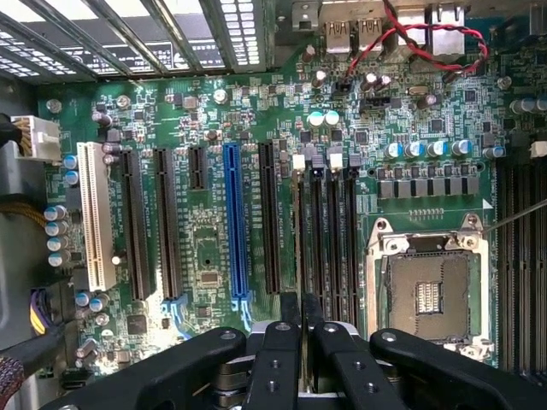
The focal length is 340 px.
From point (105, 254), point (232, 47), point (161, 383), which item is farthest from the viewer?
point (105, 254)

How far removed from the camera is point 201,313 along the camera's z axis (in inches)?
8.29

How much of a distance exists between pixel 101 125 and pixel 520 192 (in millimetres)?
257

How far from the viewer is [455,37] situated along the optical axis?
0.564 feet

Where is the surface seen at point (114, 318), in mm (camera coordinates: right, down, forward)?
(-100, 69, 211)

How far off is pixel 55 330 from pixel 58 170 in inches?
3.81

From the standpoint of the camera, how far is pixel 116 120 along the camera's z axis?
20.3 cm

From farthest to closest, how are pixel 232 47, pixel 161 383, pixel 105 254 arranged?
pixel 105 254, pixel 232 47, pixel 161 383

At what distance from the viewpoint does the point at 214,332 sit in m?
0.105

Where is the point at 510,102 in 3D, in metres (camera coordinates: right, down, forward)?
(0.146, -0.065, 0.203)

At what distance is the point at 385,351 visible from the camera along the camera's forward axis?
98 millimetres

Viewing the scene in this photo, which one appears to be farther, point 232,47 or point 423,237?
point 423,237

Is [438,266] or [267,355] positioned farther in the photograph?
[438,266]

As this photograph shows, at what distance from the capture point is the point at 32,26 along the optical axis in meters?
0.136

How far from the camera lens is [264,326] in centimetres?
11.8

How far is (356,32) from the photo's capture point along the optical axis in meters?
0.188

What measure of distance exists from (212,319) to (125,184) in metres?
0.098

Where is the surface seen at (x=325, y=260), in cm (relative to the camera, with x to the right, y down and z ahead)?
(3.2, 3.2, 20.6)

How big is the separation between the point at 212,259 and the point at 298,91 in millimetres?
115

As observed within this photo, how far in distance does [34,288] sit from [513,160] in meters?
0.286

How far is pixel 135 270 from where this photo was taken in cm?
20.1

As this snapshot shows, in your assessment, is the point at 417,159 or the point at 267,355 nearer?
the point at 267,355

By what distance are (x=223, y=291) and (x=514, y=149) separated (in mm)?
196
